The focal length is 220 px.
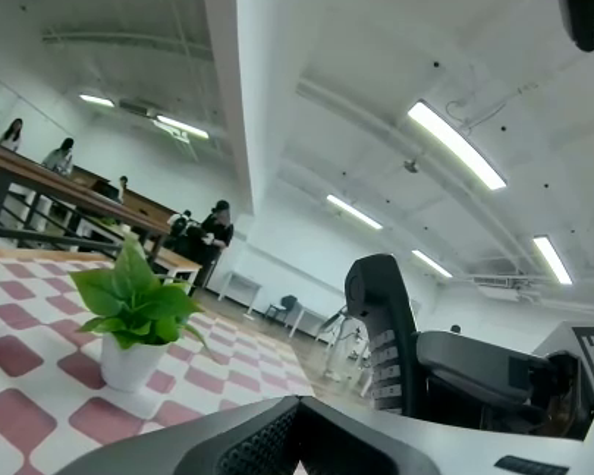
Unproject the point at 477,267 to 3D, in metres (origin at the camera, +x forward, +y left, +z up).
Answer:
(4.332, -4.228, -0.523)

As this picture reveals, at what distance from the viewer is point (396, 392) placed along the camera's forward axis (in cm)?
11.0

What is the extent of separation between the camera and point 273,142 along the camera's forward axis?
3509 mm

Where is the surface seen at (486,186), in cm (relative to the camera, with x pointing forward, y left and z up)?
(277.4, -279.5, 88.5)

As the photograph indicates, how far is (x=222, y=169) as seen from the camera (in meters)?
4.944

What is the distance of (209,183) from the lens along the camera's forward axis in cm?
485.5

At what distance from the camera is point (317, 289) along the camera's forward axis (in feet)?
16.518

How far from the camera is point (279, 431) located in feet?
0.227

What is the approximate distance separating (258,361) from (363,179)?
4118 mm

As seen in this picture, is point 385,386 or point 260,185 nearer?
point 385,386

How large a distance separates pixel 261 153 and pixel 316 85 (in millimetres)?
1166

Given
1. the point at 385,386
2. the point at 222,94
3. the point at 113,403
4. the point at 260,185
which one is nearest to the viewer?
the point at 385,386

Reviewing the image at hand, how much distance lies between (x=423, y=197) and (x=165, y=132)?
5553 mm

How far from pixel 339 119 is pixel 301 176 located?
1822 mm

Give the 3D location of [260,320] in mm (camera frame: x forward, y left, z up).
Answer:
(4439, 794, -1749)

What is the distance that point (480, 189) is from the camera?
2.890m

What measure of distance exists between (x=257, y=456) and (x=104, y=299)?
28.3cm

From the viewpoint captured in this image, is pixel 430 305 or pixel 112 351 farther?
pixel 430 305

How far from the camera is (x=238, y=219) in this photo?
16.113 ft

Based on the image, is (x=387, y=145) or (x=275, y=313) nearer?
(x=387, y=145)

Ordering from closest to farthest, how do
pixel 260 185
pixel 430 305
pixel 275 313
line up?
pixel 260 185 → pixel 275 313 → pixel 430 305

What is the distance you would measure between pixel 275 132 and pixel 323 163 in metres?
1.322

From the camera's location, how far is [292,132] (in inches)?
150.81
